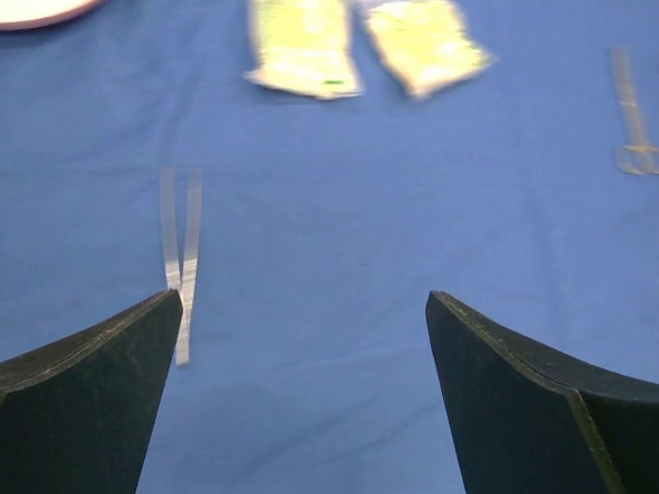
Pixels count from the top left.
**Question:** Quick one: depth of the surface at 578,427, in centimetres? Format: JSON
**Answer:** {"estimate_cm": 6.4}

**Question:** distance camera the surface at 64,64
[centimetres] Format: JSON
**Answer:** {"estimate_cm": 31.5}

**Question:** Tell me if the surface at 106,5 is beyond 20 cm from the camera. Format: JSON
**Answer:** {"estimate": true}

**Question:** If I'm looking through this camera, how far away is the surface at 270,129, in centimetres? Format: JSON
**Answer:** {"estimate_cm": 33.8}

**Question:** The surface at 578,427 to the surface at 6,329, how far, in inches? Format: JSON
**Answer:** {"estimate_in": 12.3}

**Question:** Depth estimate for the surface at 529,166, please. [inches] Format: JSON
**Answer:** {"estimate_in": 15.1}

